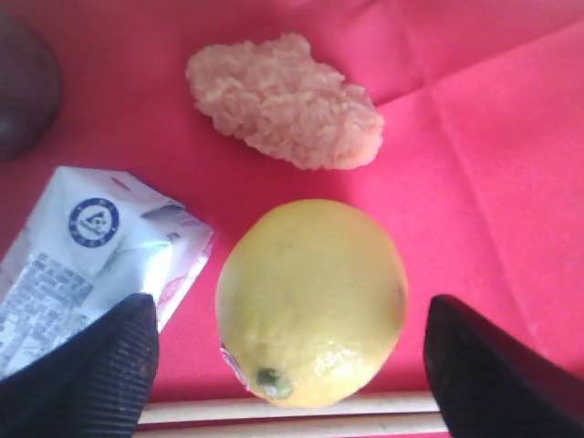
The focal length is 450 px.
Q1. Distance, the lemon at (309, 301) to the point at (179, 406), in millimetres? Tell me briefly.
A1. About 98 millimetres apart.

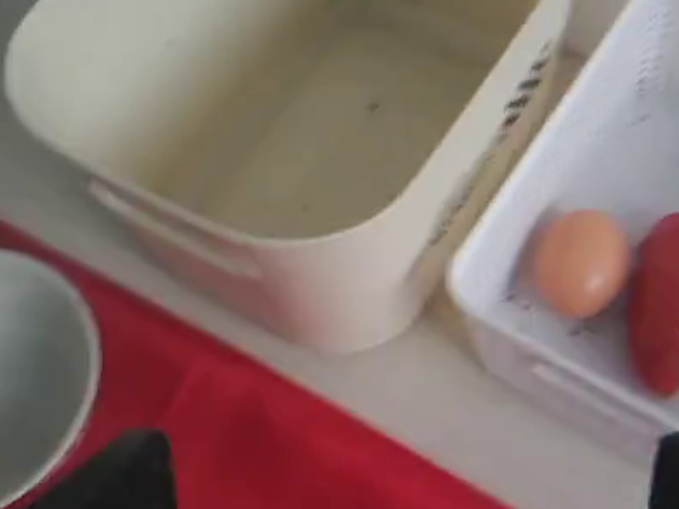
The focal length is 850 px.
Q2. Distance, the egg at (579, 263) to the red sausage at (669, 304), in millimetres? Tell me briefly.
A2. About 46 millimetres apart.

